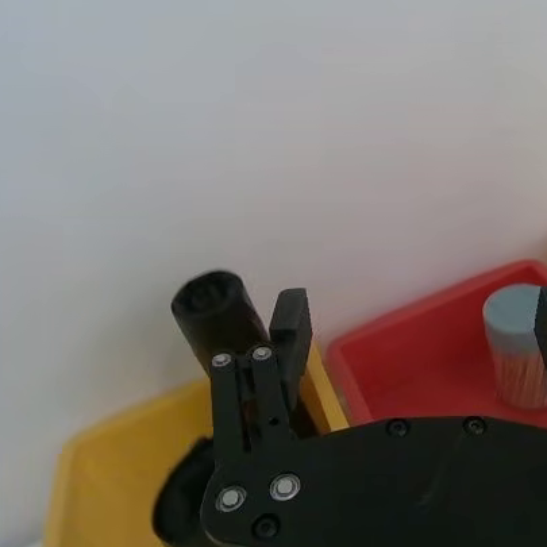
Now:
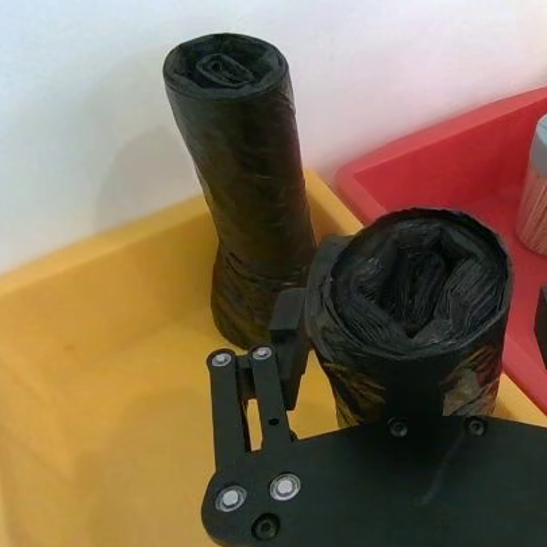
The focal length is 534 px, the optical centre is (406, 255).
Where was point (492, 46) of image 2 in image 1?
[465, 234]
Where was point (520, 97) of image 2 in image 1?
[497, 271]
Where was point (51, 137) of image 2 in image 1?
[127, 335]
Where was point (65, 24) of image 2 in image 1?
[133, 273]
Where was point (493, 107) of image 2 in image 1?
[472, 281]
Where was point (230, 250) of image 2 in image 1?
hidden
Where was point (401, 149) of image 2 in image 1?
[384, 323]
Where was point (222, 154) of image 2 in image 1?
[205, 350]
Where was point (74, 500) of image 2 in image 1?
out of view
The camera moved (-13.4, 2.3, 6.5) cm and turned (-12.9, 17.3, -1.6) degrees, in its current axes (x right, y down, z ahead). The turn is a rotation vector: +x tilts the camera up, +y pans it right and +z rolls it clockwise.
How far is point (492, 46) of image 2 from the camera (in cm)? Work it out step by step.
Same point in image 1: (465, 234)
Lens distortion: small
Without the rotation = (465, 234) rotated by (12.9, -17.3, 1.6) degrees = (303, 108)
Parallax in x = 303 − 492 = -189 px
Pixels from centre = 303 − 406 = -103 px
Depth = (focal length × move right − pixels from centre × move ahead) ÷ parallax = (534 × (-13.4) − (-103) × 6.5) ÷ (-189) = (-7155.6 − (-669.5)) ÷ (-189) = -6486.1 ÷ (-189) = 34.3 cm
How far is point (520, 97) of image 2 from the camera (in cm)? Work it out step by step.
Same point in image 1: (497, 271)
Lens distortion: small
Without the rotation = (497, 271) rotated by (12.9, -17.3, 1.6) degrees = (335, 149)
Parallax in x = 335 − 520 = -185 px
Pixels from centre = 335 − 406 = -71 px
Depth = (focal length × move right − pixels from centre × move ahead) ÷ parallax = (534 × (-13.4) − (-71) × 6.5) ÷ (-185) = (-7155.6 − (-461.5)) ÷ (-185) = -6694.1 ÷ (-185) = 36.2 cm
